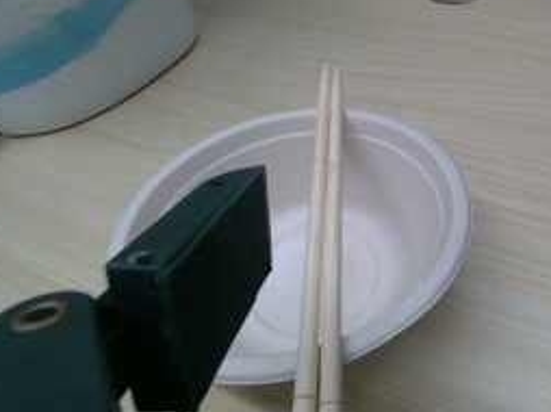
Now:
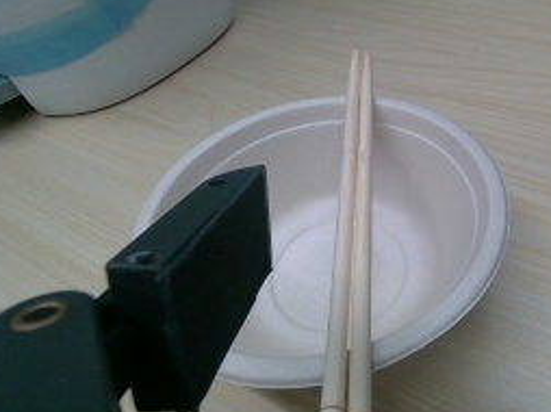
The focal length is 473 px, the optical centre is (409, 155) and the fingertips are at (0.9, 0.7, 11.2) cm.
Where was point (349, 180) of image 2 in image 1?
[320, 188]
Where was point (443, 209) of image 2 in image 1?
[412, 213]
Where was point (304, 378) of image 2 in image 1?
[278, 373]
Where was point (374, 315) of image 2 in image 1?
[344, 313]
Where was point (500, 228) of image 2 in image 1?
[462, 228]
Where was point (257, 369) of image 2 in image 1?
[233, 367]
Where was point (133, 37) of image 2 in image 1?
[97, 56]
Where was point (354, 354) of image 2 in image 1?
[325, 348]
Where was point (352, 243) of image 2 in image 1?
[322, 247]
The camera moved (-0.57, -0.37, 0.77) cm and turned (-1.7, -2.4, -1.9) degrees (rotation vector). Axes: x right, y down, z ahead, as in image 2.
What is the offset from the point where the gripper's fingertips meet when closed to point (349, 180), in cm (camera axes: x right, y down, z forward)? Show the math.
In image 1: (320, 188)
Lens distortion: small, but the parallax is too slight for a reliable depth
Estimated depth ~ 17.1 cm
Right of the camera = (x - centre x) * depth / focal length = (349 - 409) * 17.1 / 473 = -2.2 cm
Down from the camera = (y - centre y) * depth / focal length = (180 - 155) * 17.1 / 473 = 0.9 cm
From the fingertips = (right, down, depth) - fingertips = (-2.2, 0.9, 17.1) - (0.9, 0.7, 11.2) = (-3.1, 0.2, 5.9) cm
If I closed now, would that point be between the fingertips? no
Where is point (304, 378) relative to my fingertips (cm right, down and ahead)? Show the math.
In image 1: (278, 373)
Lens distortion: small
Without the rotation = (278, 373) rotated by (1.7, 2.4, 1.9) degrees = (294, 350)
Disparity in y = 350 - 378 = -28 px
Pixels from centre = 350 - 155 = 195 px
Depth = (focal length * move down - pixels from centre * move ahead) / disparity = (473 * (-0.37) - 195 * 0.77) / (-28) = (-175.01 - 150.15) / (-28) = -325.16 / (-28) = 11.6 cm
Right of the camera = (x - centre x) * depth / focal length = (304 - 409) * 11.6 / 473 = -2.6 cm
Down from the camera = (y - centre y) * depth / focal length = (378 - 155) * 11.6 / 473 = 5.5 cm
From the fingertips = (right, down, depth) - fingertips = (-2.6, 5.5, 11.6) - (0.9, 0.7, 11.2) = (-3.5, 4.8, 0.4) cm
If I closed now, would that point be between the fingertips? no
